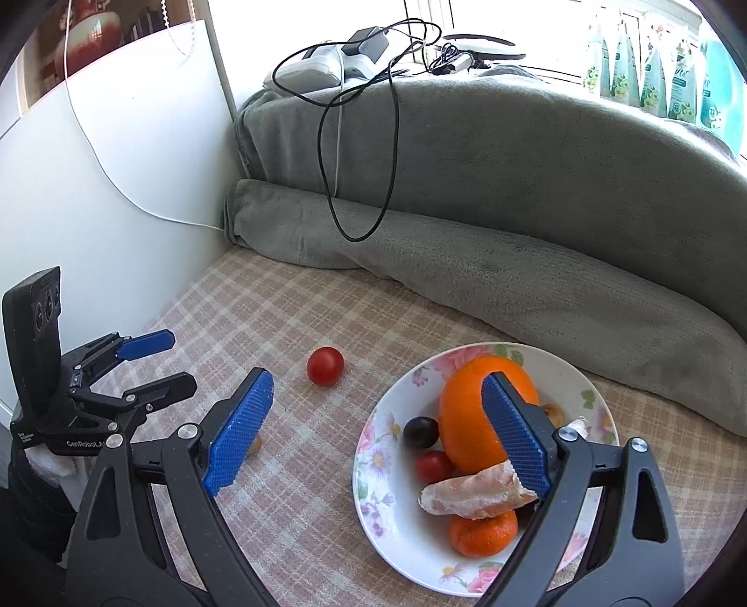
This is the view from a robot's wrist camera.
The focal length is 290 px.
**What's the camera depth reading for the flowered bowl @ <411, 538>? Use m.**
It's about 0.125 m away.

**dist the orange @ <470, 443> to the grey blanket @ <610, 184>? Use m.**
My estimate is 0.204 m.

**Is it the orange @ <470, 443> or the red tomato @ <325, 365> that's closer to the camera?**
The orange.

**What's the grasp width for the red tomato @ <325, 365>? Use m.**
I'd estimate 0.031 m.

